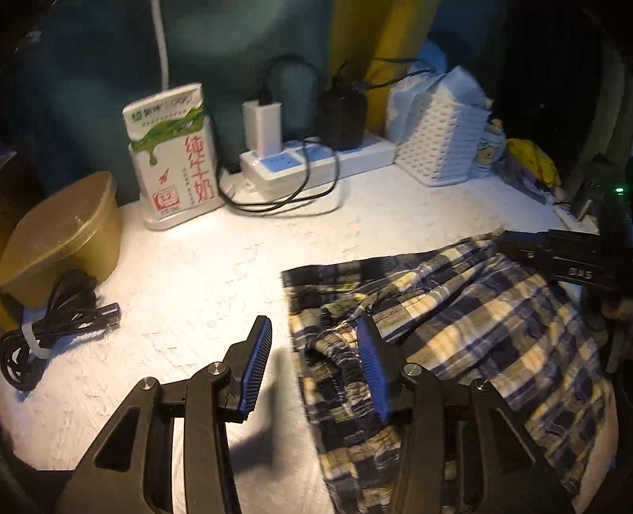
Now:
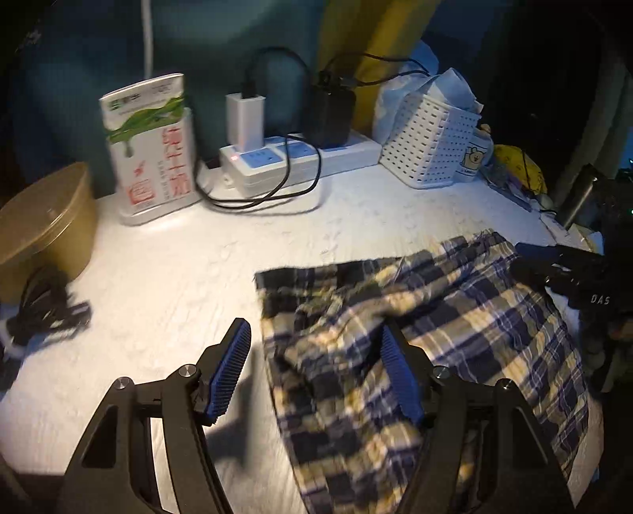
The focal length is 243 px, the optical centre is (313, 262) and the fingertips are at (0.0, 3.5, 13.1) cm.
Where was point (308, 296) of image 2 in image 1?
[333, 292]
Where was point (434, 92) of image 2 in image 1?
[443, 91]
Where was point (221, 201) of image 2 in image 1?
[244, 205]
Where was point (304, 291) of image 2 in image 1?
[329, 287]
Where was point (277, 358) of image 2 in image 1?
[308, 349]
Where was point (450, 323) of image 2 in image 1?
[475, 312]
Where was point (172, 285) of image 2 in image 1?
[200, 286]
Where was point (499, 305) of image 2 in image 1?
[515, 296]
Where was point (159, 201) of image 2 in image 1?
[184, 206]
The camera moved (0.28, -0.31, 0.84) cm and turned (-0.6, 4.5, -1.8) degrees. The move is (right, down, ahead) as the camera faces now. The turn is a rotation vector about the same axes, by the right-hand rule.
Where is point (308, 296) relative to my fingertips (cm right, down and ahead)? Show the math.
In image 1: (333, 292)
Lens distortion: small
Without the rotation = (333, 292) rotated by (0.6, -4.5, 1.8) degrees = (313, 290)
Disparity in y = 290 - 296 = -6 px, too small to triangulate
Depth ~ 14.1 cm
Right of the camera = (x - centre x) * depth / focal length = (308 - 313) * 14.1 / 243 = -0.3 cm
Down from the camera = (y - centre y) * depth / focal length = (296 - 262) * 14.1 / 243 = 2.0 cm
Offset = (right, down, depth) - fingertips = (-0.3, 2.0, 14.1) - (0.0, 3.5, 13.1) = (-0.3, -1.5, 1.0) cm
Is that point where the fingertips would close? maybe
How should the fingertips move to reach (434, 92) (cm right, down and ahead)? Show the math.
In image 1: (443, 91)
Lens distortion: too large to triangulate
Depth ~ 18.2 cm
Right of the camera ~ 12.5 cm
Down from the camera ~ -17.6 cm
Offset = (right, down, depth) - fingertips = (12.5, -17.6, 18.2) - (0.0, 3.5, 13.1) = (12.5, -21.1, 5.1) cm
Is that point where the fingertips would close? no
